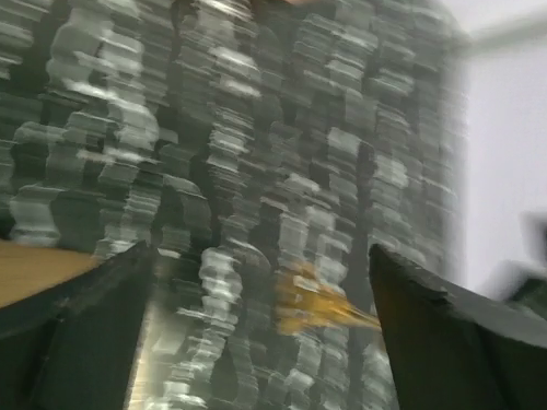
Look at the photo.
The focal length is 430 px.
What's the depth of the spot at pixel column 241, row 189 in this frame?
39.6cm

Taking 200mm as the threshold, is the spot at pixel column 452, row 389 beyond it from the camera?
No

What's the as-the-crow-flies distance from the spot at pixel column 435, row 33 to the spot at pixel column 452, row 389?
77.3cm

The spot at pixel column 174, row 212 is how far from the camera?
34.3cm

